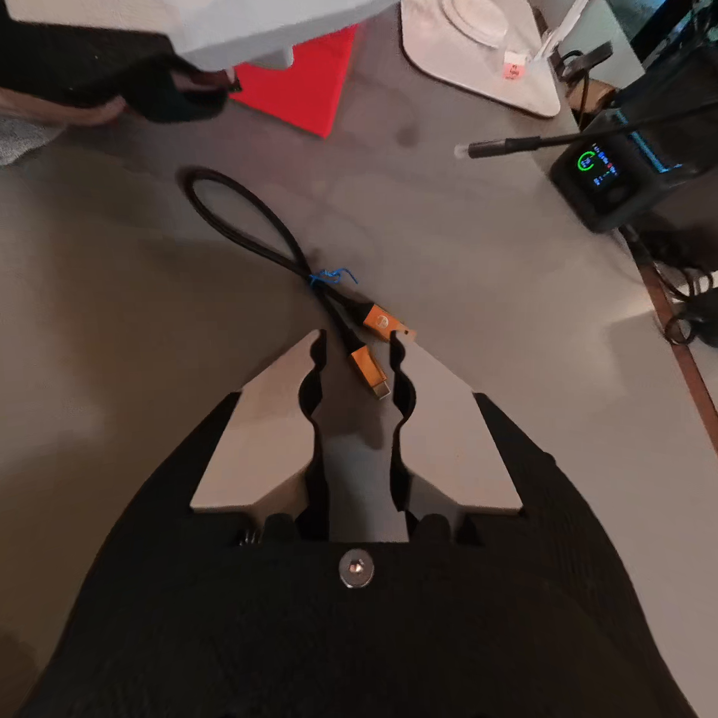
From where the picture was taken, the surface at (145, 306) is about 14 cm away.
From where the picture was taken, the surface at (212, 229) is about 16 cm away.
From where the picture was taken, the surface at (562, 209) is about 25 cm away.
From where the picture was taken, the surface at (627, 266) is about 25 cm away.
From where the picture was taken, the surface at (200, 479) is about 7 cm away.
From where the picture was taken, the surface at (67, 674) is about 4 cm away.
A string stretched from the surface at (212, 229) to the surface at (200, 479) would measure 14 cm.
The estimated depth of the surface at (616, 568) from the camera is 5 cm.
